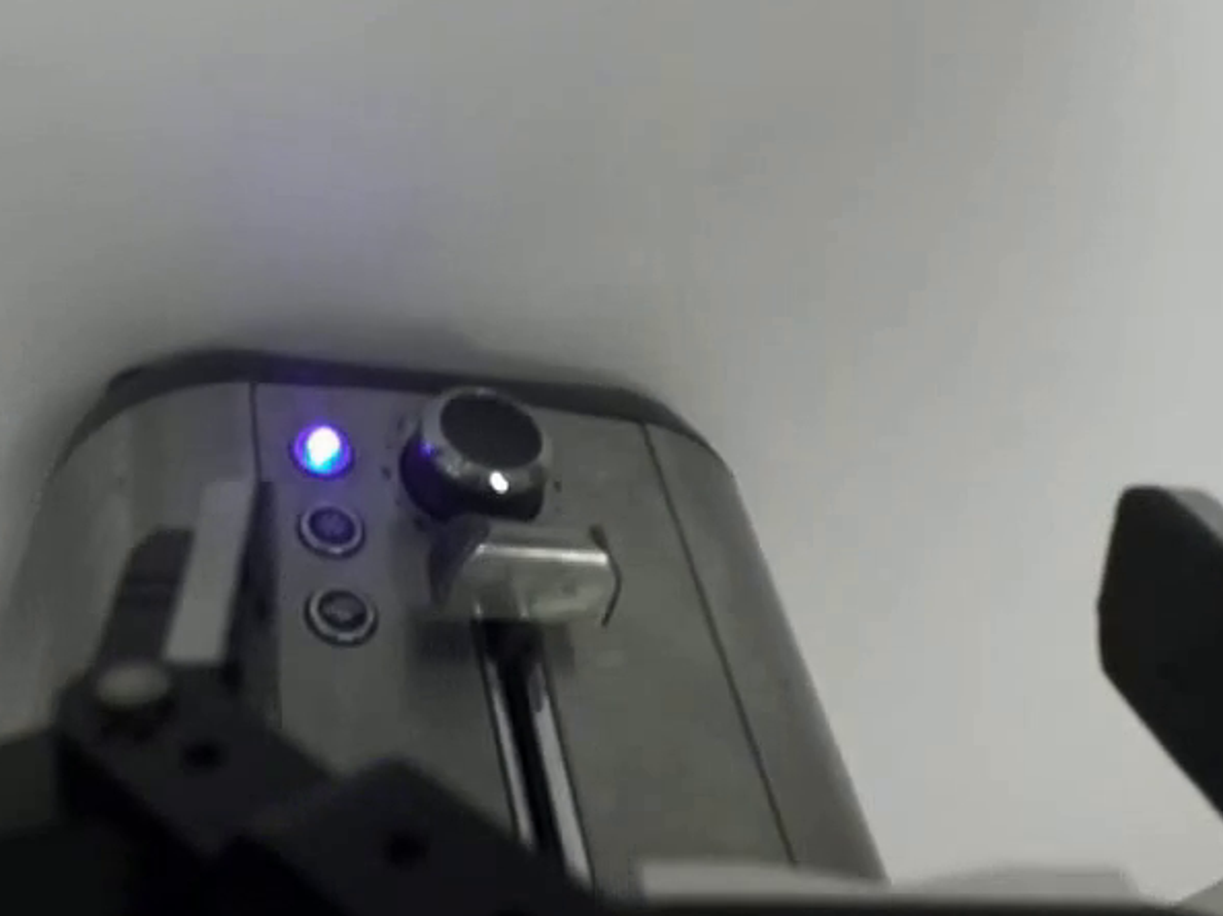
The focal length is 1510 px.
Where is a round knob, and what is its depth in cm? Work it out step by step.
Pixel: (474, 466)
Edge pixels: (404, 452), (548, 452)
Size in the image = 548 − 404 = 144 px
Real size ≈ 2.6 cm
Distance from the camera = focal length × real size / size in the image = 1510 × 2.6 / 144 = 27.3 cm
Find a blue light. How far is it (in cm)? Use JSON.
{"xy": [320, 445], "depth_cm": 28.7}
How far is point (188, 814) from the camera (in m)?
0.103
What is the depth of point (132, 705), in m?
0.113
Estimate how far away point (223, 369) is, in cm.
30.9
